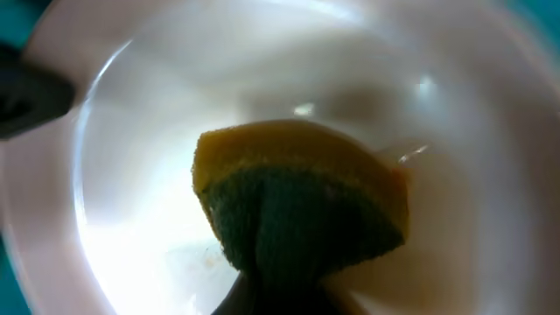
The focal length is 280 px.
Q1. how far apart point (194, 290) and point (420, 199)
(Unit: cm)
A1. Approx. 8.8 cm

Q2. does point (194, 290) sit further than 5 cm away from the lens
Reply YES or NO.
A2. YES

Q3. What's the range from the camera to point (420, 199), in cm?
A3. Approx. 8.2 cm

Q4. Estimate the camera's range to point (369, 142). (Unit: cm)
A4. Approx. 8.3 cm

Q5. Along the viewing direction, how far away is point (479, 146), in cm?
A5. Approx. 7.4 cm

Q6. Let me know the depth of point (450, 37). (Unit: cm)
A6. Approx. 6.9 cm

